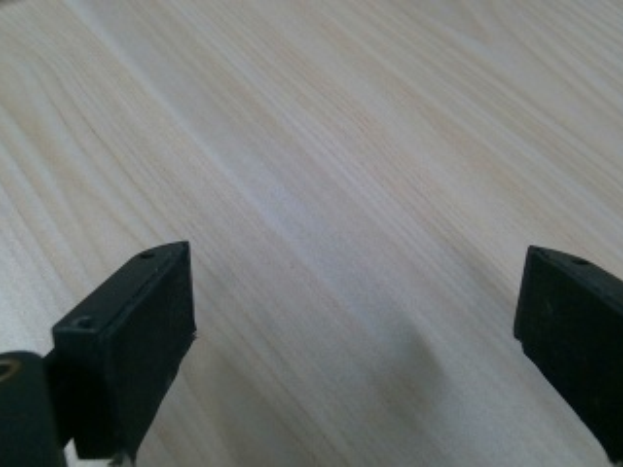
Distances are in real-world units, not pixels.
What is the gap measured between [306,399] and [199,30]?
0.14 m

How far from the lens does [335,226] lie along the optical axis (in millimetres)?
135

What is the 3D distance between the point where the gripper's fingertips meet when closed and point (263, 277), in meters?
0.03

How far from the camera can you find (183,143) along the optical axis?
14.0 centimetres

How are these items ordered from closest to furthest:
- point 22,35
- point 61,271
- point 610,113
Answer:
1. point 61,271
2. point 22,35
3. point 610,113

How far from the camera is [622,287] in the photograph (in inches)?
2.96

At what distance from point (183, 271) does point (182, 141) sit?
0.07 metres

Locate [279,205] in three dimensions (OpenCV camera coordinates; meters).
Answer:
(-0.010, -0.009, 0.135)

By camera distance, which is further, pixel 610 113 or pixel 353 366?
pixel 610 113

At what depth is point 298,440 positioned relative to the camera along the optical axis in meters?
0.11

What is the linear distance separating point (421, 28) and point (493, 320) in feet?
0.41

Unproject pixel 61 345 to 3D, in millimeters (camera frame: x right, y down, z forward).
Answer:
(-37, 17, 62)

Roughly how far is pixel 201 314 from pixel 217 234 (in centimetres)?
2.5

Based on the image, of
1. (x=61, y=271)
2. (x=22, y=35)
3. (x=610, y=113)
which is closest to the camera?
(x=61, y=271)

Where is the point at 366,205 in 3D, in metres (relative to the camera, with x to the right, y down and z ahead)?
(0.018, -0.009, 0.140)

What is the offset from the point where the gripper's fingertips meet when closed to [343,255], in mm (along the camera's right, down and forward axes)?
(1, -2, 19)

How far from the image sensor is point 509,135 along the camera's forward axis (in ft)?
0.53

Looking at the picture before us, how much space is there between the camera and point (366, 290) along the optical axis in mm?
128

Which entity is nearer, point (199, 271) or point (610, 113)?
point (199, 271)

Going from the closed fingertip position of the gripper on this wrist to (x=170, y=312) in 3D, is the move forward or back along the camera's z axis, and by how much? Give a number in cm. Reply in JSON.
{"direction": "back", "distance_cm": 2.9}

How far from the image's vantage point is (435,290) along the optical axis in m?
0.13

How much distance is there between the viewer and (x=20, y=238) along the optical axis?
0.12m

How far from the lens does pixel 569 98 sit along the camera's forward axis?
17.6cm

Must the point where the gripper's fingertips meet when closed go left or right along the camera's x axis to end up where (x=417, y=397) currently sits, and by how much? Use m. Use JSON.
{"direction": "right", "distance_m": 0.020}

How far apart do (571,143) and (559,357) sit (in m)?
0.12

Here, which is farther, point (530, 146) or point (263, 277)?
point (530, 146)

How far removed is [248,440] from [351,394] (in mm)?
30
